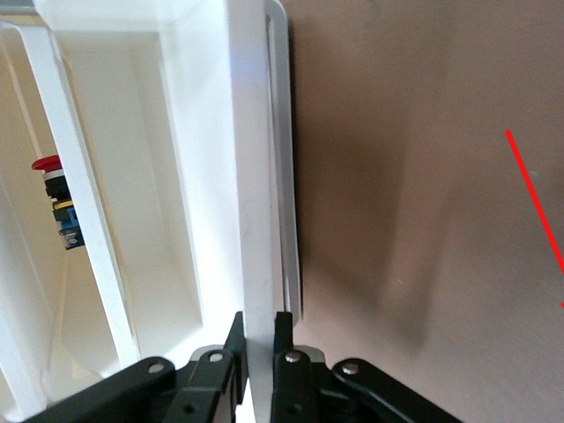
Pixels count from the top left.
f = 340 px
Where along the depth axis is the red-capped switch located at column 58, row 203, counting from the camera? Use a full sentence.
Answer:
The photo places the red-capped switch located at column 58, row 203 at a depth of 27.9cm.
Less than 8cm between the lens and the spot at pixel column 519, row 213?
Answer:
No
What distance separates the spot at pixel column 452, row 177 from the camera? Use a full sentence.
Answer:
The distance between the lens and the spot at pixel column 452, row 177 is 15.9cm.
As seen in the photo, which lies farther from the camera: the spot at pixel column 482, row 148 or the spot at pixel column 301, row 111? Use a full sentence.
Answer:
In terms of distance to the camera, between the spot at pixel column 482, row 148 and the spot at pixel column 301, row 111 the larger belongs to the spot at pixel column 301, row 111.
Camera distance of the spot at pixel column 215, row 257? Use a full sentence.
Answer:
The z-distance from the camera to the spot at pixel column 215, row 257 is 26.7cm.
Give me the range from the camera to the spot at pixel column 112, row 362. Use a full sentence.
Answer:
The distance between the lens and the spot at pixel column 112, row 362 is 28.2cm.
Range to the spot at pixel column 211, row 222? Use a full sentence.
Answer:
The range from the camera to the spot at pixel column 211, row 222 is 26.2cm.
